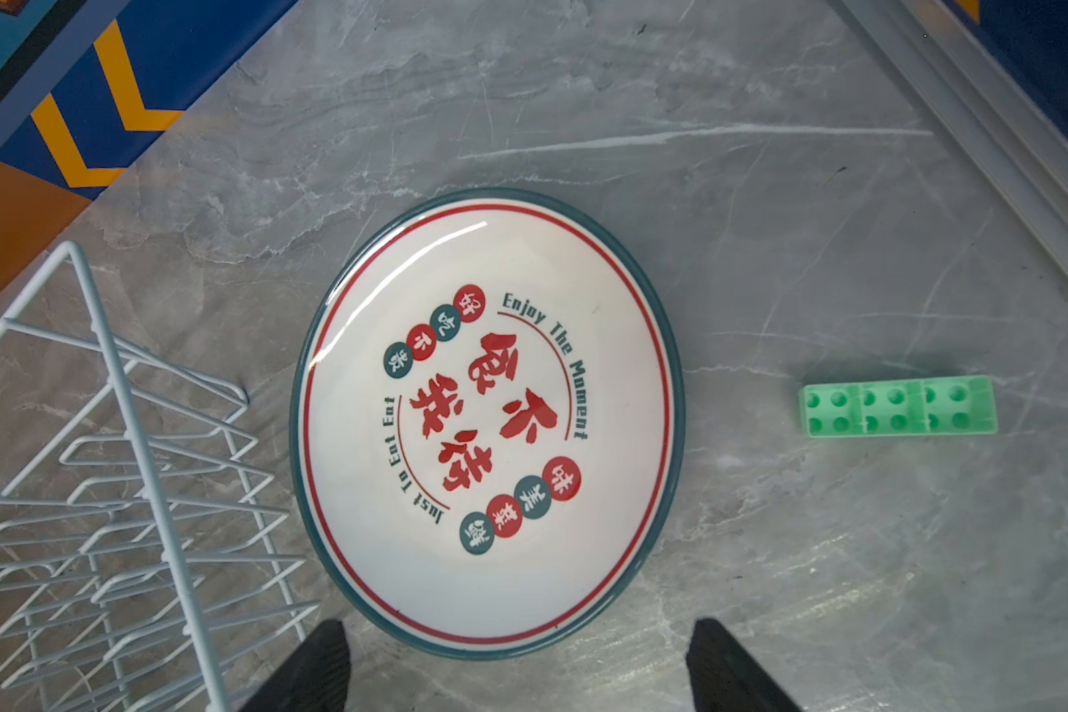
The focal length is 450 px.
Query: If one arm comes in from the left edge of the photo and another from the right, which arm is farther from the green block near x=923, y=407, right or left?
Result: left
Query: If you resized a life-size image of the plate near x=489, y=401 to match the actual dimensions of the green block near x=923, y=407, would you be enlarging it?
Result: no
Query: Where should a robot be, right or left of the green block near x=923, y=407, to push it away from the side edge of the picture it's nearest?
Result: right
